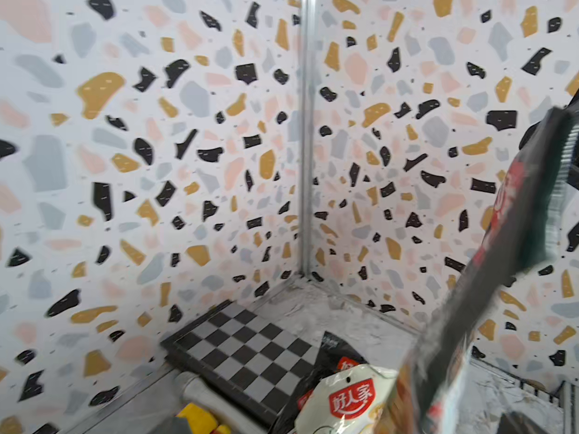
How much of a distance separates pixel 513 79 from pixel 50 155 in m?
0.74

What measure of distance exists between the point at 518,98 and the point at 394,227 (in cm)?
36.2

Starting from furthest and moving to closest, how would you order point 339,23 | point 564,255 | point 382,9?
1. point 339,23
2. point 382,9
3. point 564,255

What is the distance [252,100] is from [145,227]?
0.33m

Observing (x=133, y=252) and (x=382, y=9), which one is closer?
(x=133, y=252)

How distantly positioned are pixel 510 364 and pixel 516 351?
4.0 centimetres

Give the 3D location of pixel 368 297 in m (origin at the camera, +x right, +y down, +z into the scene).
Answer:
(0.235, 0.224, 0.886)

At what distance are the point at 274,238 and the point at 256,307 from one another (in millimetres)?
181

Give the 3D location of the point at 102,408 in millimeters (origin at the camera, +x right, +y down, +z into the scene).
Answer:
(-337, 334, 621)

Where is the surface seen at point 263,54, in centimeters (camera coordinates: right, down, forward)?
(-4.4, -31.4, 71.8)

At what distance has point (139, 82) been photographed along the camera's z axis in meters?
0.56

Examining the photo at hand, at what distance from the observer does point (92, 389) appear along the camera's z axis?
60.6 cm

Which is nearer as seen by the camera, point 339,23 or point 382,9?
point 382,9

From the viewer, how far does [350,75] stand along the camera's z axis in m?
0.75

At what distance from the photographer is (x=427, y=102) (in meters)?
0.65

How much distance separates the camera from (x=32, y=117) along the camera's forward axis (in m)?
0.48

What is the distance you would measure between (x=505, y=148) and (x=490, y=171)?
0.05 metres

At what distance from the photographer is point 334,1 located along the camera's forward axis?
0.72 metres

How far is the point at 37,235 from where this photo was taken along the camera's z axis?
0.50 meters

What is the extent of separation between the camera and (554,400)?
0.55 metres

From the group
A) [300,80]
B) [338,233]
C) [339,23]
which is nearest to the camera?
[339,23]

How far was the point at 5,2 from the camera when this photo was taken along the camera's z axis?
1.455 feet

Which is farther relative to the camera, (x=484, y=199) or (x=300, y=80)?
(x=300, y=80)
